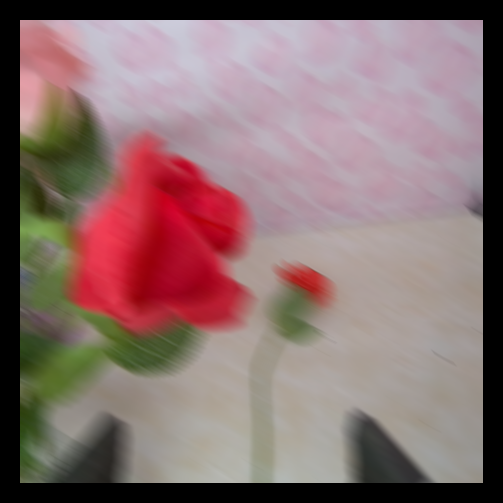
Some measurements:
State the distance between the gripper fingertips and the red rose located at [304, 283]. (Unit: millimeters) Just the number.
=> 426
